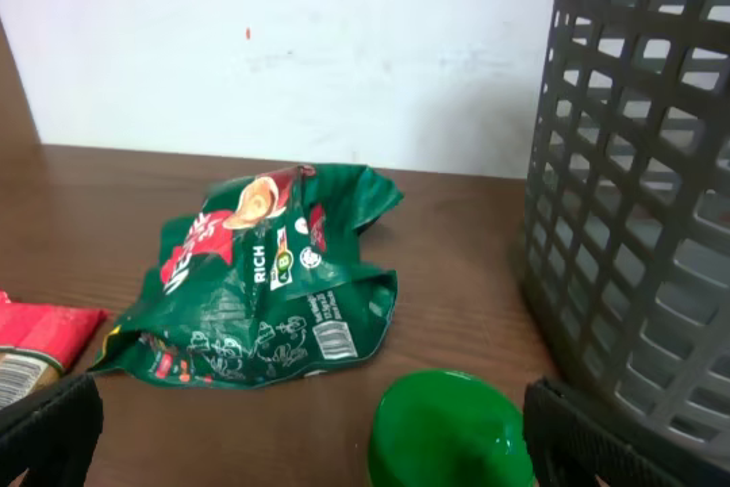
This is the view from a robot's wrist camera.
Q1. In the unaltered camera image, is the green round cup near [448, 440] to the right or left of the gripper? Answer in JSON.
A1. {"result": "right"}

Q2. Which direction, right or left, do you sweep the green round cup near [448, 440] to get it farther from the gripper, as the camera sees it? Answer in JSON.
A2. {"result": "right"}

